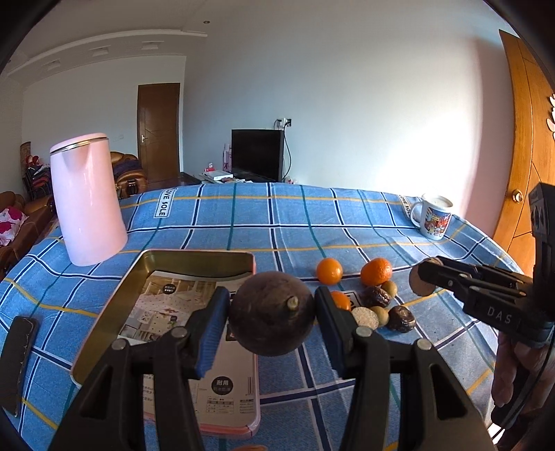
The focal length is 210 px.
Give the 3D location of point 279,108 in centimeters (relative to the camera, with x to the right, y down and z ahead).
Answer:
(6.8, -116.7, 166.1)

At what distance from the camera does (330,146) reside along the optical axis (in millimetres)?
1418

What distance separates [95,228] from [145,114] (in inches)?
165.44

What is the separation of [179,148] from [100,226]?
170.41 inches

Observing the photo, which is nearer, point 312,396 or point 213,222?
point 312,396

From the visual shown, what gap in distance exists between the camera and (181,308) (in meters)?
0.222

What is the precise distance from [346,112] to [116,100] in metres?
3.917

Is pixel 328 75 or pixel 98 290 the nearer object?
pixel 98 290

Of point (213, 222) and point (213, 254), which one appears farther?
point (213, 222)

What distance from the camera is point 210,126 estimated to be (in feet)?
8.892

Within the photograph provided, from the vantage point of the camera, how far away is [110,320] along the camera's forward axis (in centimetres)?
15.3

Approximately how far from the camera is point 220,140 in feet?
8.430

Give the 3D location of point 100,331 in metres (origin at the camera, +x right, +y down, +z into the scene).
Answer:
(-0.159, 0.088, 0.135)

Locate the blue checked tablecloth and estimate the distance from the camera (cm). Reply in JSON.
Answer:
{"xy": [298, 222], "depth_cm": 43.0}

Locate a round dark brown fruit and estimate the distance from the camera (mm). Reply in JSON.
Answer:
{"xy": [271, 314], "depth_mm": 94}

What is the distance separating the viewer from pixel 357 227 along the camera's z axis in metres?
0.441

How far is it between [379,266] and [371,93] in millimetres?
1331

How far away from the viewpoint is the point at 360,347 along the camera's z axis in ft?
0.227

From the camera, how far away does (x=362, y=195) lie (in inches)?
19.75
